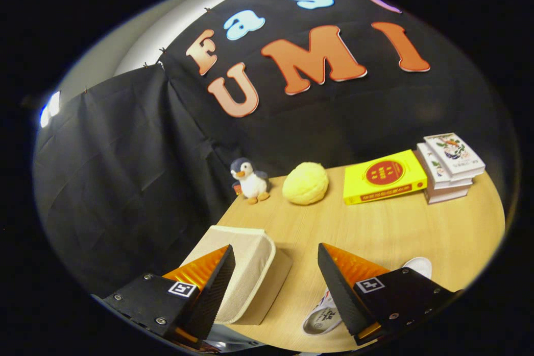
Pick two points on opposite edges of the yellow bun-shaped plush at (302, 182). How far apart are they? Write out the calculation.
Real span ≈ 15.2 cm
Endpoints: (285, 180), (327, 187)
Span in the image = sqrt((327 - 285)^2 + (187 - 180)^2) = 43 px
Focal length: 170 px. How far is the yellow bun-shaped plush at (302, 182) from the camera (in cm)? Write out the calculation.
Depth = focal length * real span / span in the image = 170 * 15.2 / 43 = 60.1 cm
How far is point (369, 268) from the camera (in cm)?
8.8
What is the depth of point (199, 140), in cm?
106.2
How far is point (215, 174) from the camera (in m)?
1.15
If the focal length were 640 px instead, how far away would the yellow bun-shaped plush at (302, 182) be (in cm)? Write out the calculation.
Depth = focal length * real span / span in the image = 640 * 15.2 / 43 = 226.2 cm
